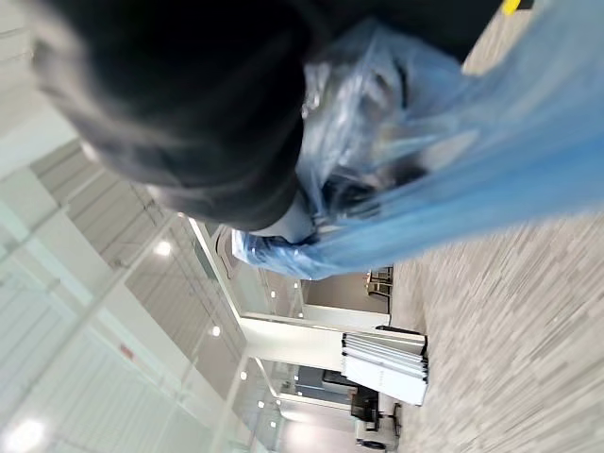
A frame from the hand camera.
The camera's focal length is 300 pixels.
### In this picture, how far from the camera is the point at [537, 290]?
I'd estimate 1.23 m.

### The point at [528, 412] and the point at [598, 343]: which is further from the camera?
Probably the point at [528, 412].

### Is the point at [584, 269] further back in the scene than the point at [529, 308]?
nope

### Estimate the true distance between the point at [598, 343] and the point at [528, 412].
Estimated: 0.46 m.

